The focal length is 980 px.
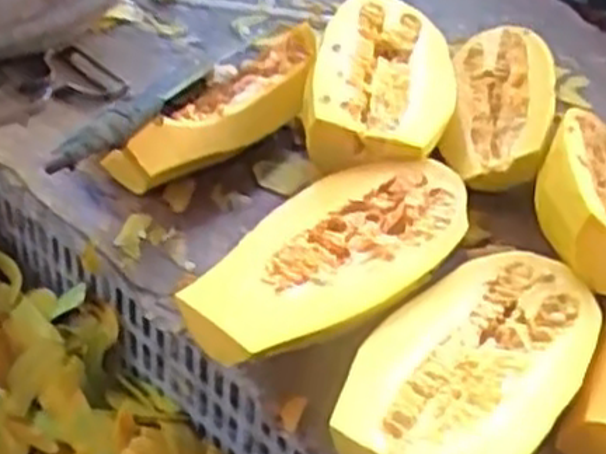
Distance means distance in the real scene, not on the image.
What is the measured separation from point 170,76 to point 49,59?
0.113 metres

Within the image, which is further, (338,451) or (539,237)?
(539,237)

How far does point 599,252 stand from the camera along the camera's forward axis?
0.669m

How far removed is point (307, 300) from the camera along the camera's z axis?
633 millimetres

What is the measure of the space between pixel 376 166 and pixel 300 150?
0.085 m

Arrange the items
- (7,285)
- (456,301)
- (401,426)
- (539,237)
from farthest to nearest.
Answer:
(7,285) > (539,237) > (456,301) > (401,426)

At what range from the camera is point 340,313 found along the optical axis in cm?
62.8

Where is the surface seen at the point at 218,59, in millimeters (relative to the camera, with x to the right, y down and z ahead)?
(-78, -154, 887)

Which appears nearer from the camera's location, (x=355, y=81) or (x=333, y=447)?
(x=333, y=447)

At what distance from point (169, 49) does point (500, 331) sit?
1.459ft

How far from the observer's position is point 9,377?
78.4 centimetres

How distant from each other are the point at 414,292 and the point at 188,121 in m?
0.228

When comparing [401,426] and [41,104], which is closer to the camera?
[401,426]

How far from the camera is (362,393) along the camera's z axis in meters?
0.581

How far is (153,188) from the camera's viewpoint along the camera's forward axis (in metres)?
0.761

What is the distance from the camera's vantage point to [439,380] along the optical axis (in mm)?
597

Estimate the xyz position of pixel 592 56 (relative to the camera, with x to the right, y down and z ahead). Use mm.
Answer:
(297, -175, 1016)

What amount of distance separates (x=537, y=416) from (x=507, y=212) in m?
0.247

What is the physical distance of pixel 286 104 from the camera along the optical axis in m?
0.814

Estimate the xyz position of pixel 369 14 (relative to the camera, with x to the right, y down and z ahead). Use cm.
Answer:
(5.9, -18.8, 86.0)

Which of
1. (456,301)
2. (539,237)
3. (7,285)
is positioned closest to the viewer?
(456,301)

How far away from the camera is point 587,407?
0.606 meters

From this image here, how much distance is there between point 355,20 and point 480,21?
0.710 feet
